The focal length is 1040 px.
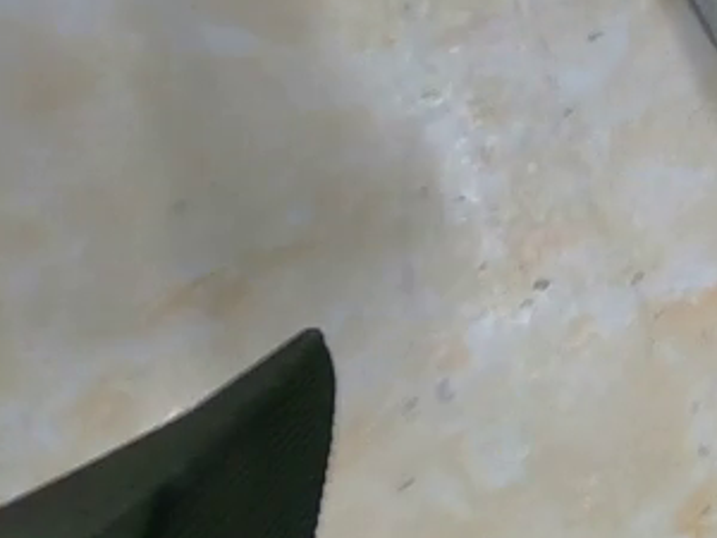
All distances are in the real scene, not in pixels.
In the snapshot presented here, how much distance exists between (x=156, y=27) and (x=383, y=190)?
47 millimetres

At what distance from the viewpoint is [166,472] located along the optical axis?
0.099m

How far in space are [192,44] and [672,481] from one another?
0.138m

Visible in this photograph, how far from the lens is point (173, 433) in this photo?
0.361 feet

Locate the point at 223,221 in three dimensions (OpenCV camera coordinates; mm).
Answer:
(-22, -8, 182)

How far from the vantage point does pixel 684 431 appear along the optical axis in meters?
0.222

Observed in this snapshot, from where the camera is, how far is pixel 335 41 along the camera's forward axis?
0.588 feet

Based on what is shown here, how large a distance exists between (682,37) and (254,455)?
5.15 inches

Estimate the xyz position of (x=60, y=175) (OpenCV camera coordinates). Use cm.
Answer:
(-4.6, -1.5, 17.3)

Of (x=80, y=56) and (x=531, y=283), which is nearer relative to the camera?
(x=80, y=56)

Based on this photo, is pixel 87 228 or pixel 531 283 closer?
pixel 87 228

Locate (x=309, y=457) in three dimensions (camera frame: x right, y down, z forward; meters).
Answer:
(-0.006, 0.024, 0.136)

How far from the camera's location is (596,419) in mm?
214

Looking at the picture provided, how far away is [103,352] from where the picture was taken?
18.2 cm

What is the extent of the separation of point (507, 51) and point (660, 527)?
11.4 centimetres

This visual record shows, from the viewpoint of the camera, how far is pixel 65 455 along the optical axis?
18.5cm

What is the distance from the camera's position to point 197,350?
0.612 feet

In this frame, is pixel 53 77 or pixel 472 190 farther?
pixel 472 190

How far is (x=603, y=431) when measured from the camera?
0.708ft

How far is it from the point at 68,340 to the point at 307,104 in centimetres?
5.5

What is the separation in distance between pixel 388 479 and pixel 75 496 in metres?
0.115
